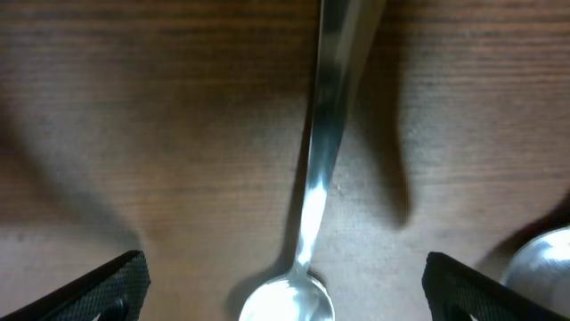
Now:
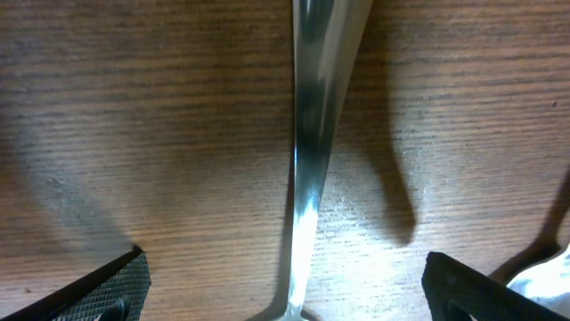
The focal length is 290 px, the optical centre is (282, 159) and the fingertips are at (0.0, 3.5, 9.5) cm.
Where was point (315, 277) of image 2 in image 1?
[322, 237]
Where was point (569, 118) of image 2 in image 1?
out of view
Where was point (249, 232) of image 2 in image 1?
[257, 185]
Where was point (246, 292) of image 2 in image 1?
[250, 250]
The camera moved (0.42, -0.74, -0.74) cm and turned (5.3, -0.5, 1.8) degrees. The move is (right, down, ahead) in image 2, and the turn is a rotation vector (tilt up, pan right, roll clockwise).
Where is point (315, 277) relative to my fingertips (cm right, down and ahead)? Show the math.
In image 1: (322, 237)
Lens distortion: small
Corrected for the turn = (322, 237) rotated by (-5.3, 0.5, -1.8) degrees = (329, 265)
Parallax in x = 329 - 315 = 14 px
Pixels from centre = 329 - 282 = 47 px
Depth = (focal length * move right - pixels from centre * move ahead) / parallax = (290 * 0.42 - 47 * (-0.74)) / 14 = (121.8 - (-34.78)) / 14 = 156.58 / 14 = 11.2 cm
Right of the camera = (x - centre x) * depth / focal length = (315 - 282) * 11.2 / 290 = 1.3 cm
Down from the camera = (y - centre y) * depth / focal length = (277 - 159) * 11.2 / 290 = 4.6 cm
From the fingertips = (right, down, depth) - fingertips = (1.3, 4.6, 11.2) - (0.0, 3.5, 9.5) = (1.3, 1.1, 1.7) cm
Between the fingers? maybe
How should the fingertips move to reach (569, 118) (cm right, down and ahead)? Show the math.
In image 1: out of view, so can't triangulate
Estimated depth ~ 8.4 cm
Right of the camera = (x - centre x) * depth / focal length = (569 - 282) * 8.4 / 290 = 8.3 cm
Down from the camera = (y - centre y) * depth / focal length = (118 - 159) * 8.4 / 290 = -1.2 cm
From the fingertips = (right, down, depth) - fingertips = (8.3, -1.2, 8.4) - (0.0, 3.5, 9.5) = (8.3, -4.7, -1.1) cm
Between the fingers? no
